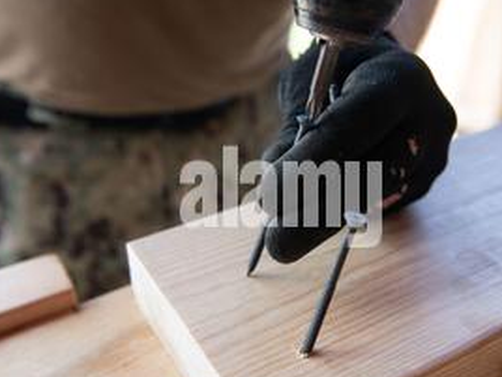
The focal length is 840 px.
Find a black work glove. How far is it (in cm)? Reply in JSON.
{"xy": [360, 132], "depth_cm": 53.8}
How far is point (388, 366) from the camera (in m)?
0.527
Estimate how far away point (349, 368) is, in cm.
52.7
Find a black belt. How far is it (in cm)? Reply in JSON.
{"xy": [51, 117], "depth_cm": 84.1}
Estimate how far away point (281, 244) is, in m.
0.548
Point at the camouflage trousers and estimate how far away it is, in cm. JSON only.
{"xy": [62, 184], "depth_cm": 87.1}
